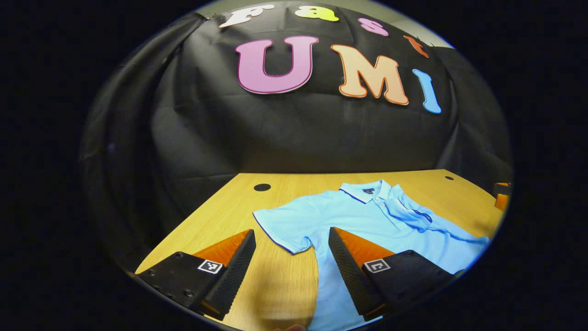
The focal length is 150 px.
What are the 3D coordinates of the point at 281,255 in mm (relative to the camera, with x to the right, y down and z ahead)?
(-19, 153, 194)

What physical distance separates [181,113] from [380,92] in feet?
2.642

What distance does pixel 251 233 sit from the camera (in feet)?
0.422

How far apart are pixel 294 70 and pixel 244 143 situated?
0.351 metres

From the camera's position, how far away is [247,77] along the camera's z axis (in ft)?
1.331

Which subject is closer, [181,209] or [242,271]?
[242,271]

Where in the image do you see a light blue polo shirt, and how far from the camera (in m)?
(367, 221), 0.253 m

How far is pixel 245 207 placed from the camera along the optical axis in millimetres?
337

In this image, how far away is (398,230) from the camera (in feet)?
0.675

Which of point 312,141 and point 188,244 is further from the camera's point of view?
point 312,141

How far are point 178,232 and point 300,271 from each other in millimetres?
261

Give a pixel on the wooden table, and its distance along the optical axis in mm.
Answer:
(220,215), 294 mm

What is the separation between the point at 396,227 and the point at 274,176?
431 mm

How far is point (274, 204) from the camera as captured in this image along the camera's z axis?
35.3 centimetres

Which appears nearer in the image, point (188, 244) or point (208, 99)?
point (188, 244)

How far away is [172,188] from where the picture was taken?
53.9 centimetres

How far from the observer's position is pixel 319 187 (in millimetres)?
443

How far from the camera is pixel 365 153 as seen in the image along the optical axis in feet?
1.682

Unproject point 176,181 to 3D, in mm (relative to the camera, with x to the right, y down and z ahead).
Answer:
(-568, 68, 543)
